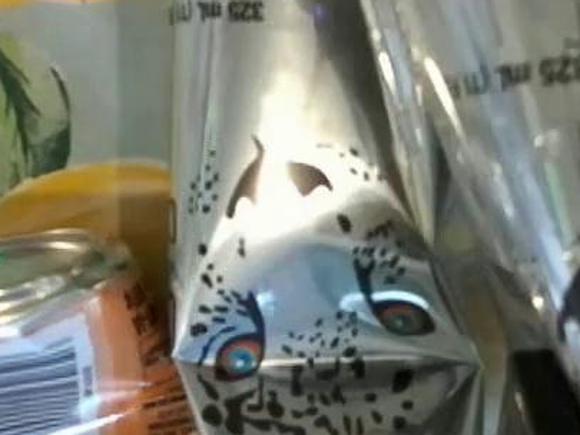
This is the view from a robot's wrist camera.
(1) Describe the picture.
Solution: A shiny silver package printed with an upside-down spotted animal face sits beside another silver package and an orange can with a barcode, with a yellow and green design behind.
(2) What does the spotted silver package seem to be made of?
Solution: It seems to be made of shiny foil or metallic plastic film.
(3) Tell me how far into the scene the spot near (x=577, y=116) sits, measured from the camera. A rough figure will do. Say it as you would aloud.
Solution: fourteen centimetres
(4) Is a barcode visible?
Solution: Yes, at the lower left.
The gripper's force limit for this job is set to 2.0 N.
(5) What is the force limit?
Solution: The force limit is 2.0 N.
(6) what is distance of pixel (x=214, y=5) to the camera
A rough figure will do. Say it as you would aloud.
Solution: nineteen centimetres
